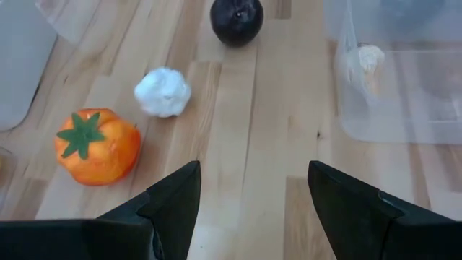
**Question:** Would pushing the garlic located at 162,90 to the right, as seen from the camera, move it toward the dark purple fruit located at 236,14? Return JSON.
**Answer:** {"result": "yes"}

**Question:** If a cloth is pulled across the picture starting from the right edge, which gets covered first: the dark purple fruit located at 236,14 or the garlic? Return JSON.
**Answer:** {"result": "the dark purple fruit"}

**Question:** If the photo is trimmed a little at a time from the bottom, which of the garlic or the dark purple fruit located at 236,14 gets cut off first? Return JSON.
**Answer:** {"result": "the garlic"}

